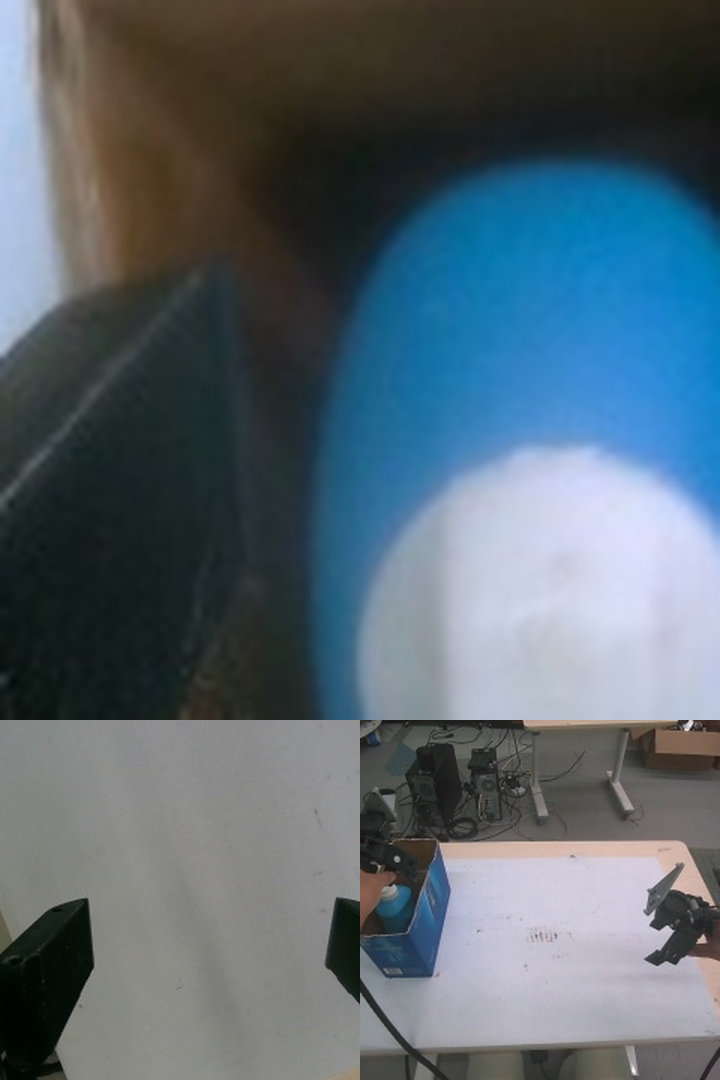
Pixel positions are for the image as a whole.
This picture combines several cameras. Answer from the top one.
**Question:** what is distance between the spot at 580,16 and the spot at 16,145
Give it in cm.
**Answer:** 17.1 centimetres.

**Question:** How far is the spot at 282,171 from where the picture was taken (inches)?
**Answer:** 8.2 inches.

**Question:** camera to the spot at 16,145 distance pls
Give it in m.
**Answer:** 0.317 metres.

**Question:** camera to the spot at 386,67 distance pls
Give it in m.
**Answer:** 0.184 metres.

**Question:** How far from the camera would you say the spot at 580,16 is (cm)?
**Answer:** 17.9 centimetres.

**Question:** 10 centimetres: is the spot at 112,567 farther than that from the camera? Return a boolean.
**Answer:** False

